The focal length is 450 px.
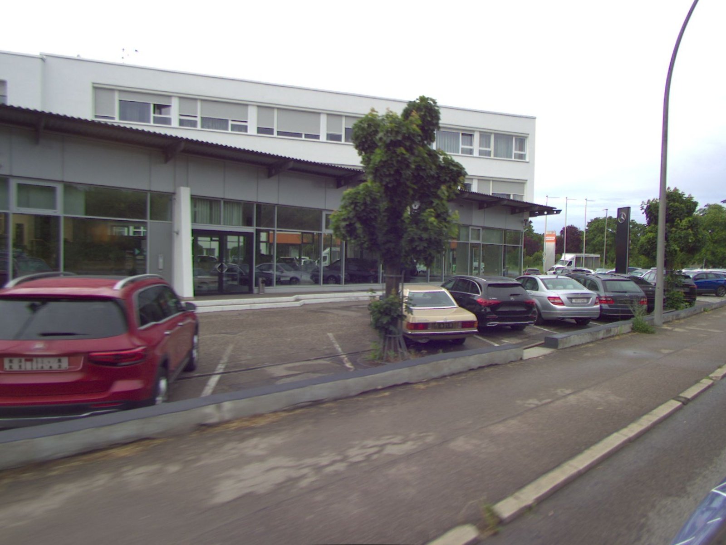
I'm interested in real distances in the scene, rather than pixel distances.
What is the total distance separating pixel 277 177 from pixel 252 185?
45.5 inches

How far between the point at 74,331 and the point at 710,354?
953 centimetres

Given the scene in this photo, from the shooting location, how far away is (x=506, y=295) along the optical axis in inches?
450

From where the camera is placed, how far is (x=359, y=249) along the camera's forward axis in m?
8.41

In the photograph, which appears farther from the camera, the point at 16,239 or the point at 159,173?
the point at 159,173

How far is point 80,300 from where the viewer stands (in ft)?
14.8

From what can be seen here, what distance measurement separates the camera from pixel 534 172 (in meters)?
29.6

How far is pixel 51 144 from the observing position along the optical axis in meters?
13.1

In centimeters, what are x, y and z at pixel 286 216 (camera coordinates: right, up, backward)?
(-403, 286, -2395)

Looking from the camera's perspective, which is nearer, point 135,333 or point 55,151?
point 135,333

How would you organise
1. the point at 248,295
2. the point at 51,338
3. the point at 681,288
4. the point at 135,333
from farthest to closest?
1. the point at 681,288
2. the point at 248,295
3. the point at 135,333
4. the point at 51,338

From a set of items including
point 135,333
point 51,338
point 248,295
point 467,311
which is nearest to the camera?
point 51,338

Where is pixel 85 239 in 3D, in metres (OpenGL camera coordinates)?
(-17.65, 2.06, -28.73)

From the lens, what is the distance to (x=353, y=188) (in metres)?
7.73

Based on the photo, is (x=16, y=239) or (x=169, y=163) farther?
(x=169, y=163)

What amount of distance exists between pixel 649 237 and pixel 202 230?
1838cm

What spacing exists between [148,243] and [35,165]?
371cm

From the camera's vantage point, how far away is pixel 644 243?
20.3 m

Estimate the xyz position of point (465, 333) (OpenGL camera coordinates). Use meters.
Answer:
(2.22, -1.27, -9.78)

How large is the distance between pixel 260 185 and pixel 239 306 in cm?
486

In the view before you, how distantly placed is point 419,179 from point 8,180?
11.9m

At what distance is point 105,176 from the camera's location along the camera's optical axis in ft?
46.1

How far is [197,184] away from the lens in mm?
15858
